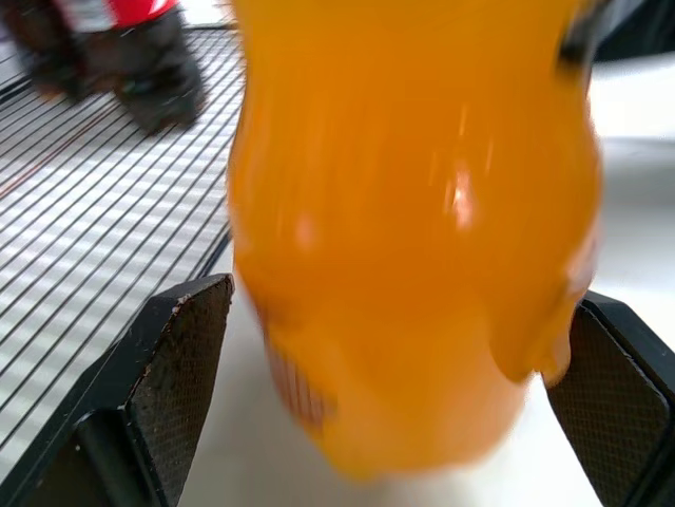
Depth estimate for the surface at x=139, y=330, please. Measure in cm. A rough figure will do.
About 7 centimeters.

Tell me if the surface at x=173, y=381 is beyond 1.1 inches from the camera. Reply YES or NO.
YES.

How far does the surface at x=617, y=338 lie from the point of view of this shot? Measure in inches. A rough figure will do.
About 3 inches.

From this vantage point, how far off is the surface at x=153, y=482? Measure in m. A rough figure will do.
About 0.06 meters.

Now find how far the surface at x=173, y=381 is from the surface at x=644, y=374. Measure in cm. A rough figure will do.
About 7 centimeters.

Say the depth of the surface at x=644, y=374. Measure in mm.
About 61 millimeters.

